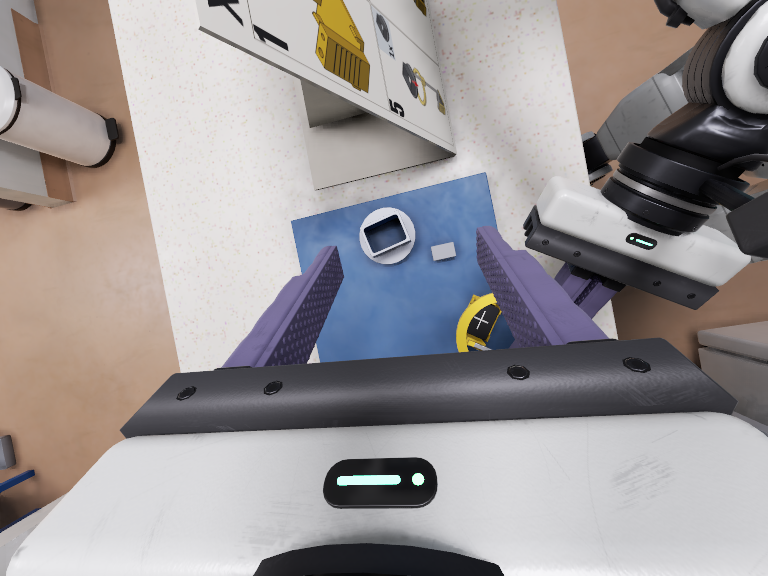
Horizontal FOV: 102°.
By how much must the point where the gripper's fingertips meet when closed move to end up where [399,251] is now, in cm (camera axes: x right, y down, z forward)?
(0.4, -2.3, 18.3)

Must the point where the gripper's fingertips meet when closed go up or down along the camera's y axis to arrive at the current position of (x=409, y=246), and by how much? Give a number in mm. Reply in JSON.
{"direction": "up", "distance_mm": 29}

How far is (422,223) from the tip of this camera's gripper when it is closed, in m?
0.20

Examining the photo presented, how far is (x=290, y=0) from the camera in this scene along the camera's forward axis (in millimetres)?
204

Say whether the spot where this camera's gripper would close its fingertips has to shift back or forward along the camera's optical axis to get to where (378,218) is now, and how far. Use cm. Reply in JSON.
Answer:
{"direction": "forward", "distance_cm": 18.6}

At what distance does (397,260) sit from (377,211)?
6.7cm

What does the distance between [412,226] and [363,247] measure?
6.7cm

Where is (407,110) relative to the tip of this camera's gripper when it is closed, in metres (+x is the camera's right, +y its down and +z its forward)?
(0.008, -0.152, 0.099)

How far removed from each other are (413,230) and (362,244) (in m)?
0.07

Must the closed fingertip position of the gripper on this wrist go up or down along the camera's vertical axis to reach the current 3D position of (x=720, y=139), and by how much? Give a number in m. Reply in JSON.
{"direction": "up", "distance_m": 0.058}

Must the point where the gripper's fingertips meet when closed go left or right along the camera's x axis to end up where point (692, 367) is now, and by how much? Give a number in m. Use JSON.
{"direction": "right", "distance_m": 0.048}

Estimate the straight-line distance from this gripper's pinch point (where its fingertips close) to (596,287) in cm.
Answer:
16.4

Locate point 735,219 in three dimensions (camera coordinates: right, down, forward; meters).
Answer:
(0.167, -0.033, 0.147)

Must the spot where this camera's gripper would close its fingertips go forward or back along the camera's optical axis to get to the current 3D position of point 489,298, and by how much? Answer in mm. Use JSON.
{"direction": "forward", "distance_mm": 58}

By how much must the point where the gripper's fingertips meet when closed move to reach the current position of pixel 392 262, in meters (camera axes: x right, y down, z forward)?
(-0.004, -0.009, 0.185)

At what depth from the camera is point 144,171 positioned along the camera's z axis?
46.0 cm

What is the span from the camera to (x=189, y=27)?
441mm

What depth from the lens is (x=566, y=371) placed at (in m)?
0.07

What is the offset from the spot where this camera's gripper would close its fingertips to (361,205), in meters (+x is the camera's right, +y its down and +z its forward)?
(-0.044, -0.084, 0.196)

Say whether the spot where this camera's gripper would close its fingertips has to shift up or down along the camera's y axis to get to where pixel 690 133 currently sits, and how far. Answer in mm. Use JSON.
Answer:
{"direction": "up", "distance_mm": 64}
